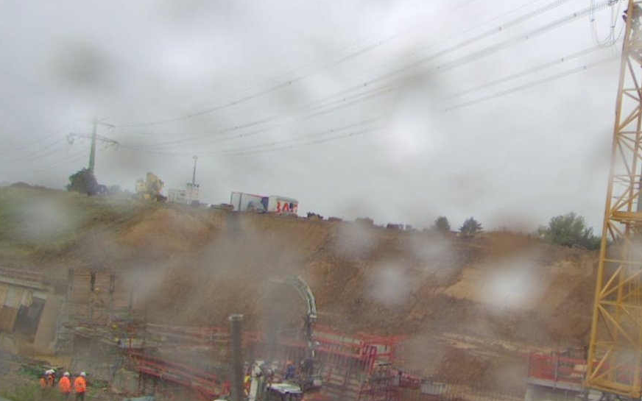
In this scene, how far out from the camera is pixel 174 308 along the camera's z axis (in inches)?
102

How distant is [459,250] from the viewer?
71.8 meters

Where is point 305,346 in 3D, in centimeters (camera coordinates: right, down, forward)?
(-6, 57, 292)

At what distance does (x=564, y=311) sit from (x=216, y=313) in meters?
59.8

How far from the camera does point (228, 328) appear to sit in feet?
8.98

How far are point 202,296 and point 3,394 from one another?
4325cm

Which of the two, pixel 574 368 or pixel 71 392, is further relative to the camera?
pixel 71 392

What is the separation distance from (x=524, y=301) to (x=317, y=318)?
6063 centimetres

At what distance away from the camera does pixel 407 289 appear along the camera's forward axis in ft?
9.69

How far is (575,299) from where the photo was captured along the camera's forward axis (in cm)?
5885

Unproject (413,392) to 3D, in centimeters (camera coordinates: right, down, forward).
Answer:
(605, 1219, 4685)

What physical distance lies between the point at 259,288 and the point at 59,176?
797mm

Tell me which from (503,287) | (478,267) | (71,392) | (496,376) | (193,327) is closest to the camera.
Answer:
(193,327)

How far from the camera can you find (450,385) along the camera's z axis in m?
48.6

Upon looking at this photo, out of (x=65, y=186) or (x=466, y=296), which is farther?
(x=466, y=296)

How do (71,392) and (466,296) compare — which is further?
(466,296)

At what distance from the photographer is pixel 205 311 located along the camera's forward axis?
105 inches

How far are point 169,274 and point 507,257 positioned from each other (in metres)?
67.5

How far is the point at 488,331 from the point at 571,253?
39.4 ft

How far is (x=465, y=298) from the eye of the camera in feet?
211

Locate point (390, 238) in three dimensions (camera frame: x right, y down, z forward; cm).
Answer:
(28, 15, 295)

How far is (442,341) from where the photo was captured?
2266 inches

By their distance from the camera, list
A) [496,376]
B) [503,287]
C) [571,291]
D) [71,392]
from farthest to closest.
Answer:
[503,287] > [571,291] > [496,376] > [71,392]
